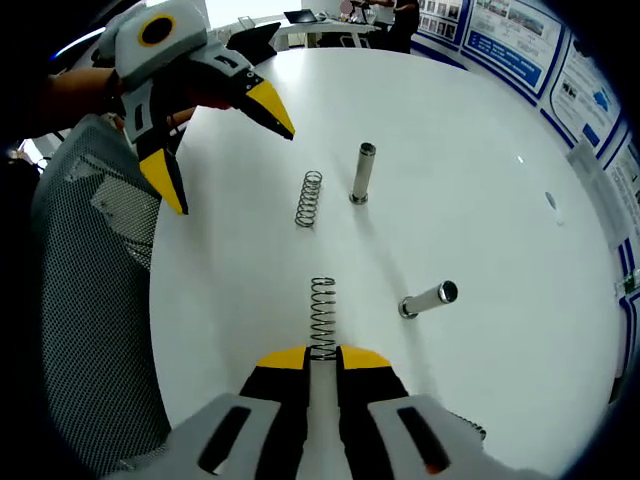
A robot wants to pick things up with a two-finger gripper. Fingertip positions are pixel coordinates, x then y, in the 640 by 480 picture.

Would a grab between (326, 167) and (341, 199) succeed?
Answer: No

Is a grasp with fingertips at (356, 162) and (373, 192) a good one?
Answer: Yes

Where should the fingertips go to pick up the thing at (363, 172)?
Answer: [[344, 183], [379, 172]]

